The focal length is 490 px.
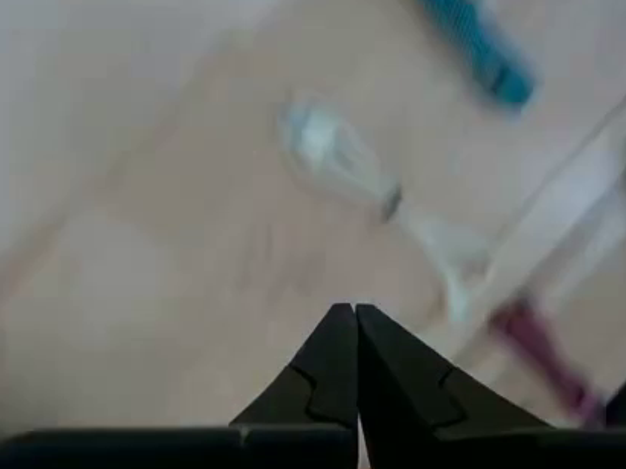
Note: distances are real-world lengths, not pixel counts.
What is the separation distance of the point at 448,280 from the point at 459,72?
0.128 metres

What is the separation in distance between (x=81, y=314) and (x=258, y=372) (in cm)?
10.4

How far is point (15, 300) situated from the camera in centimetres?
21.9

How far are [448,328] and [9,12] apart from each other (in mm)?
294

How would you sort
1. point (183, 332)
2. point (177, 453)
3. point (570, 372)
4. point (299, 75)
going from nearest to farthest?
point (177, 453)
point (299, 75)
point (183, 332)
point (570, 372)

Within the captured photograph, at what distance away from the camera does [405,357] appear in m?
0.079

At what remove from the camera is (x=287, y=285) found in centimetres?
27.1

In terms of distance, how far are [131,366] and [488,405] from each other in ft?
0.747

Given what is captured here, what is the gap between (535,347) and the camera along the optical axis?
0.378 meters

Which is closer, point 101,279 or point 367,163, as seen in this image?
point 101,279

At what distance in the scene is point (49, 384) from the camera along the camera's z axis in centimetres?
24.0

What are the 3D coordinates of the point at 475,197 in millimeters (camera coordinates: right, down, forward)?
(99, -23, 300)

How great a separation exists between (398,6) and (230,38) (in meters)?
0.084

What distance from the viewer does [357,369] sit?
78mm

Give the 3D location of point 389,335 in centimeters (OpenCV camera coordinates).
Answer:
(1.4, 1.8, 8.9)

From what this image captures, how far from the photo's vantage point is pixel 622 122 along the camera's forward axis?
0.324 metres

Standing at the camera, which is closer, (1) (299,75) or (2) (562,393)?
(1) (299,75)

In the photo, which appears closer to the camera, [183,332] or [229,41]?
[229,41]

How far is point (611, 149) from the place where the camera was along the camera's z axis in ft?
1.084

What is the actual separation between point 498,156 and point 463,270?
2.94 inches

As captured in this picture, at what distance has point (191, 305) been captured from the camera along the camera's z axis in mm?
254

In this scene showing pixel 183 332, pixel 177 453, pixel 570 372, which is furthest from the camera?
pixel 570 372

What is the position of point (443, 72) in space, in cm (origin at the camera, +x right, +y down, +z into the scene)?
(6.9, -8.5, 26.0)
